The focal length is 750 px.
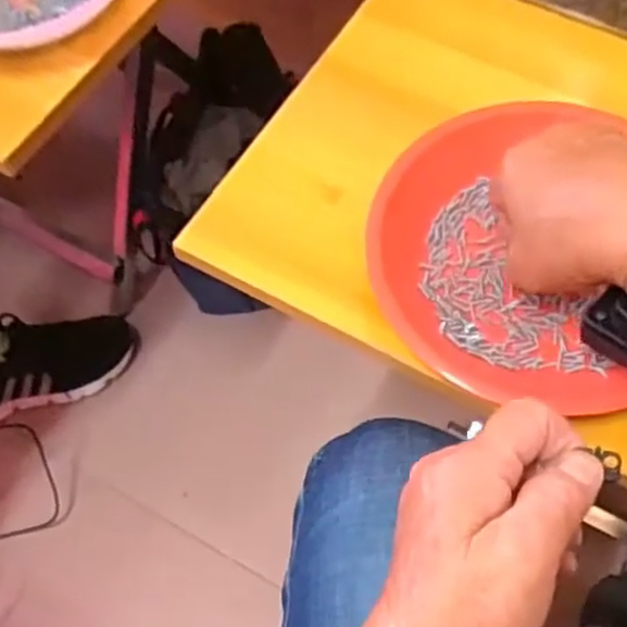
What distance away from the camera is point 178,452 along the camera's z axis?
91.1cm

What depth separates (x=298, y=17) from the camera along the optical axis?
1225 mm

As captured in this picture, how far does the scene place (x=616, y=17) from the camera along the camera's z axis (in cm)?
50.0

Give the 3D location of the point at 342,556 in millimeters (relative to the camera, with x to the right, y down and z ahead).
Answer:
(15, 126, 374)

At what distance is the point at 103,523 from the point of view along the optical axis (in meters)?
0.87

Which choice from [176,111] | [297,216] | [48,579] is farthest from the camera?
[176,111]

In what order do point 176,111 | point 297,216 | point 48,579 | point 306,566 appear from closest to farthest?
point 306,566
point 297,216
point 48,579
point 176,111

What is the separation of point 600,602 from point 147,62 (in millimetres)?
753

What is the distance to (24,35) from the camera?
51.8 cm

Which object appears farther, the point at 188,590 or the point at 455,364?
the point at 188,590

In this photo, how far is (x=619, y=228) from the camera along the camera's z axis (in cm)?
31.6

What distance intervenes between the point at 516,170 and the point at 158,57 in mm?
597

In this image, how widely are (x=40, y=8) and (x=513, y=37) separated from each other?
31.7cm

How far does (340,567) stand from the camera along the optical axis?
1.225ft

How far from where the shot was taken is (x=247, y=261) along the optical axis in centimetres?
45.9

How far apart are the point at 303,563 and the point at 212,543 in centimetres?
49.7

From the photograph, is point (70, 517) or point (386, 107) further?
point (70, 517)

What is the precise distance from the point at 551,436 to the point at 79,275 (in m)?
0.88

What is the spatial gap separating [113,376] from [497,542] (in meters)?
0.79

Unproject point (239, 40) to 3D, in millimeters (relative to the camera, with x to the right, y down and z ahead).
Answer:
(-83, -307, 930)

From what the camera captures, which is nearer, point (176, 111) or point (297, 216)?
point (297, 216)

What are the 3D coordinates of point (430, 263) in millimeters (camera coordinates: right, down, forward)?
(67, -27, 436)

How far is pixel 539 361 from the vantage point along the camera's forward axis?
39.9cm
